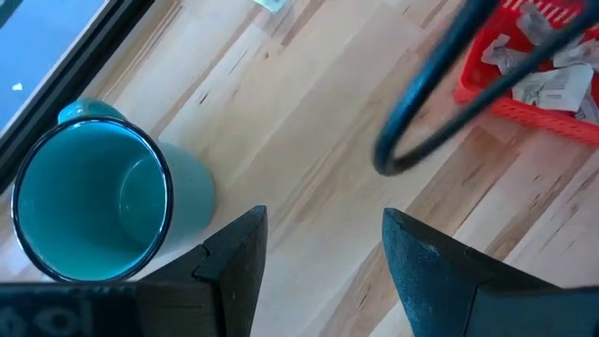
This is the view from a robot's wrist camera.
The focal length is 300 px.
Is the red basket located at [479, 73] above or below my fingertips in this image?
above
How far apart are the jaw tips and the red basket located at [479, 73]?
~23.7 cm
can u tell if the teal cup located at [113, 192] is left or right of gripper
left
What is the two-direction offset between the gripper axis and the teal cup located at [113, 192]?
left: 18.0 cm and down: 5.5 cm
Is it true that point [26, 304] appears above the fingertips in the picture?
no
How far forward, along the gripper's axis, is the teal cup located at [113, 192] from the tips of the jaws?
~15.1 cm
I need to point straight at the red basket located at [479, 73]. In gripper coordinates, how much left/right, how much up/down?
right: 14.6 cm and up: 4.6 cm
